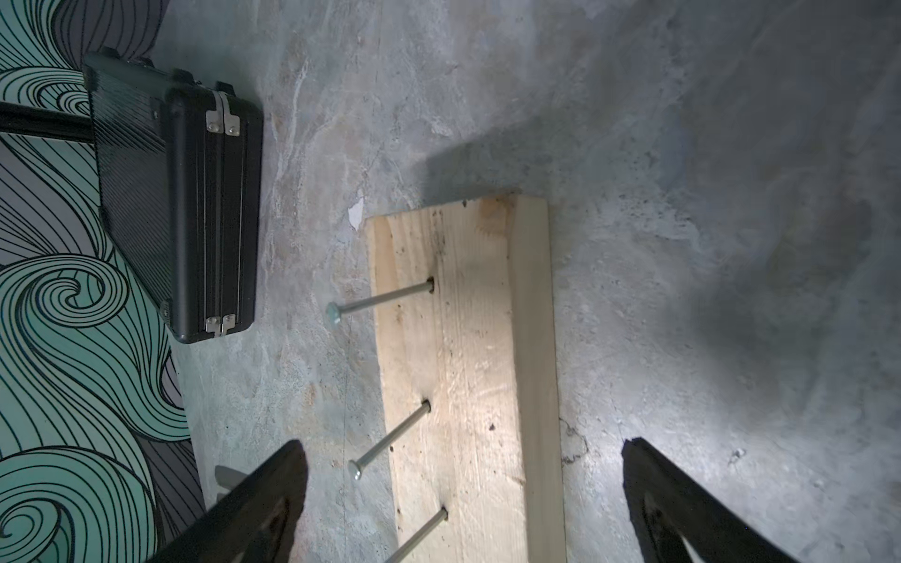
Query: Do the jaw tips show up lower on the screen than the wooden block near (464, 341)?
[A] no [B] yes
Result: [B] yes
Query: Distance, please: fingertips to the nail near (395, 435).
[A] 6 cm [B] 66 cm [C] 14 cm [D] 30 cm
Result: [A] 6 cm
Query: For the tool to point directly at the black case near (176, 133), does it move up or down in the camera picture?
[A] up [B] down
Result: [A] up
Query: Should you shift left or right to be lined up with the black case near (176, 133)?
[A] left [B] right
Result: [A] left
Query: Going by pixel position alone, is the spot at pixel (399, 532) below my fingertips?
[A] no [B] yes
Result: [B] yes
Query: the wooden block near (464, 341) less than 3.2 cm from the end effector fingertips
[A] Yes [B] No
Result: [B] No
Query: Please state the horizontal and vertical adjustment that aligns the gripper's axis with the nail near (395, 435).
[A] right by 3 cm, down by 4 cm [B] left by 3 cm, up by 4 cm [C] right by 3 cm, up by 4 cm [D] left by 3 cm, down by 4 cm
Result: [D] left by 3 cm, down by 4 cm
